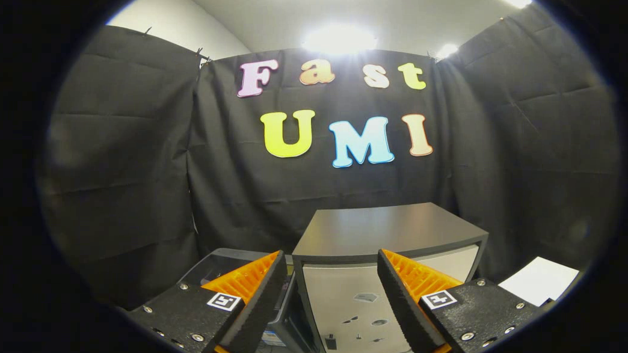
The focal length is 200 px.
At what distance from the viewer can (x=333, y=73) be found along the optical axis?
1.086 meters

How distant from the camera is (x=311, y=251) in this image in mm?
310

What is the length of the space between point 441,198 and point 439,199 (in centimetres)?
1.6

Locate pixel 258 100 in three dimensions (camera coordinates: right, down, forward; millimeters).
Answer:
(-345, -520, 1084)

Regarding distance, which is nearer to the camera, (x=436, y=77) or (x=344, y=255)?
(x=344, y=255)

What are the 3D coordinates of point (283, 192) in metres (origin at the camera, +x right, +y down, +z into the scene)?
(-0.168, 0.102, 1.070)

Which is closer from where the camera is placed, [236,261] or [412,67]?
[236,261]

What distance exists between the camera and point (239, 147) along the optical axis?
1050 mm

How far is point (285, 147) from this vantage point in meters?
1.091

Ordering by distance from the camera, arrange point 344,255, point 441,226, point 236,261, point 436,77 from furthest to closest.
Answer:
point 436,77
point 236,261
point 441,226
point 344,255

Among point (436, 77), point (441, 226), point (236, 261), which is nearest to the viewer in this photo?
point (441, 226)

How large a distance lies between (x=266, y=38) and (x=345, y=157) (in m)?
2.531

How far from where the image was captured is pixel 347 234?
0.370 metres

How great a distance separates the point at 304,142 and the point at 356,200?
469 mm

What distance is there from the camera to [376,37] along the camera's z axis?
6.338 ft

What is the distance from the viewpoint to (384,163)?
1.024 metres

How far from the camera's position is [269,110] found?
43.00 inches

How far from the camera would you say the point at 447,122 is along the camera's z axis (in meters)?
0.958

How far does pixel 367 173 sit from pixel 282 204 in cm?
50.4

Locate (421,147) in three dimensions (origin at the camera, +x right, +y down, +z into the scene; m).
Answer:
(0.608, -0.187, 0.987)

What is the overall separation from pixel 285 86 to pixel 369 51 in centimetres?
67.9

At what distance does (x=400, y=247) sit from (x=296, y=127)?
3.161 feet

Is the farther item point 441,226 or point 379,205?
point 379,205
